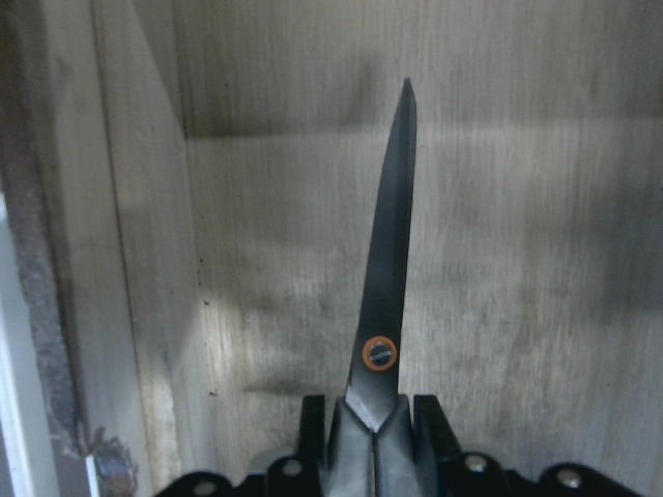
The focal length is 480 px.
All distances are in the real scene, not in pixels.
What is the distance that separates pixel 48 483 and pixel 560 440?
0.622 ft

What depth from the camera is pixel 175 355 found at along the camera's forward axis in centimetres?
15.7

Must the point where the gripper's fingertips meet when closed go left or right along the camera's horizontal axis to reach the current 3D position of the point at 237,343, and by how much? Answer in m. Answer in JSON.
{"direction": "left", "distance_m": 0.049}

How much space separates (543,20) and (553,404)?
140 mm

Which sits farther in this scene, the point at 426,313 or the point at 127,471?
the point at 426,313

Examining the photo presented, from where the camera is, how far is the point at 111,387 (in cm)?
13.3

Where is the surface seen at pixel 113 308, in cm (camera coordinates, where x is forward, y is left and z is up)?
(13.4, 6.1, -1.6)

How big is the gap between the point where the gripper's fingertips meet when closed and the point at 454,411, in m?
0.046

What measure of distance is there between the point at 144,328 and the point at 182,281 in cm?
2.3

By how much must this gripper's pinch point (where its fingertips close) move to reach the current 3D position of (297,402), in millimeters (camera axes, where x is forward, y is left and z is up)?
(30, 26, -2)

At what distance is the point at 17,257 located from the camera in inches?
4.33

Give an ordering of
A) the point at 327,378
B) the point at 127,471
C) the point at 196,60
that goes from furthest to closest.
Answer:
the point at 327,378 → the point at 196,60 → the point at 127,471

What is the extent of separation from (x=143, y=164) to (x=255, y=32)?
0.195 ft

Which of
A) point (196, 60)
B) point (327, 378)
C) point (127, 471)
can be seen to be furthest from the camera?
point (327, 378)

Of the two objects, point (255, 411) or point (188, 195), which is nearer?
point (188, 195)

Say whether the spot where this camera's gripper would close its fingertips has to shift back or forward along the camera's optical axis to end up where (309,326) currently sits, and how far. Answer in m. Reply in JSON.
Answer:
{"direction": "forward", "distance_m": 0.023}

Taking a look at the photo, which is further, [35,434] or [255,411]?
[255,411]

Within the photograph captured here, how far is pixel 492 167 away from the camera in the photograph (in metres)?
0.168

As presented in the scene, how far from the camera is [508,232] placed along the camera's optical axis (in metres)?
0.173

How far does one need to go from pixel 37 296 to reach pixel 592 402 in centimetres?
19.1

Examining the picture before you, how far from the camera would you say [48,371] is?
11.6cm

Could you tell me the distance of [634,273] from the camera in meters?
0.175

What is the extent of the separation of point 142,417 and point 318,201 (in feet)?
0.300

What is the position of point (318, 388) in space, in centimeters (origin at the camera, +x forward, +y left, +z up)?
(18.9, 0.6, -5.4)

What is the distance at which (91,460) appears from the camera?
0.143 meters

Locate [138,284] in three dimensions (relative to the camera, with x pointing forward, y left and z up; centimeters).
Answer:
(14.3, 5.8, -1.0)

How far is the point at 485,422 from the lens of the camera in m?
0.190
